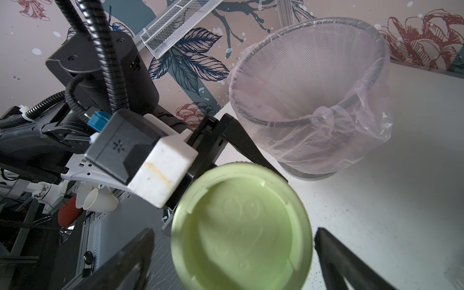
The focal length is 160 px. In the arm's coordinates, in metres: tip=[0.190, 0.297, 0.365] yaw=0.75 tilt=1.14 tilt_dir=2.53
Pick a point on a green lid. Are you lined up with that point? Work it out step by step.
Green lid: pixel (241, 226)
Spot straight below the gripper: (235, 236)
Error right in the image: about 0.003 m
Error up in the image: about 0.005 m
Image right, in the arm's axes = (cos(yaw), sin(yaw)) = (cos(0.75), sin(0.75)) = (0.732, 0.682)
Image up, in the arm's axes = (-sin(yaw), cos(yaw)) = (-0.682, 0.732)
Move = error right * image right + error up * image up = 0.003 * (0.732, 0.682) + 0.005 * (-0.682, 0.732) = (-0.001, 0.006) m
Target = tip + move = (0.190, 0.297) + (-0.001, 0.006) = (0.189, 0.303) m
Length of the move = sqrt((-0.001)^2 + 0.006^2) = 0.006 m
Lined up (within 0.02 m)? 0.006 < 0.02, so yes
